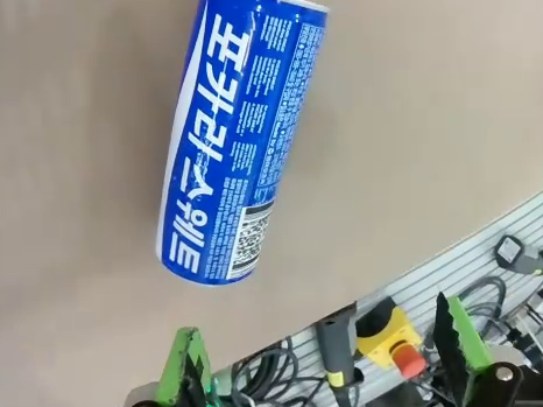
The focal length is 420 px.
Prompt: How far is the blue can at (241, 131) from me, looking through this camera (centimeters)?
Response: Maybe 16.1 centimeters.

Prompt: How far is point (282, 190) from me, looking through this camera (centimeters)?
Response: Maybe 24.6 centimeters.

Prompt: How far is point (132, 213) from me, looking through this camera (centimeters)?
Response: Maybe 22.1 centimeters.

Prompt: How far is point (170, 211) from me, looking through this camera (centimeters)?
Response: Maybe 18.6 centimeters.

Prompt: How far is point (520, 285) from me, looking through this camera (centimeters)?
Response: Maybe 72.3 centimeters.

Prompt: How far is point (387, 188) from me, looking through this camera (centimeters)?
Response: Maybe 27.5 centimeters.

